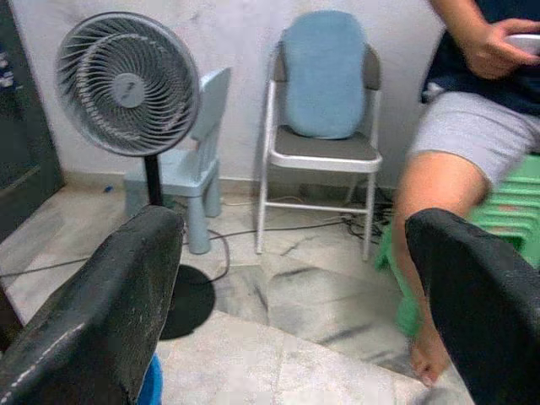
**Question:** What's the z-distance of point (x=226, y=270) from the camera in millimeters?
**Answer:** 1152 millimeters.

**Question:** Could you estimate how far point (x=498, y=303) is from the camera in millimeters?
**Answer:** 64 millimeters.

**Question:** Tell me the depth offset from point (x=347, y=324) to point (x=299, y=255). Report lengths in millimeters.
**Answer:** 230 millimeters.

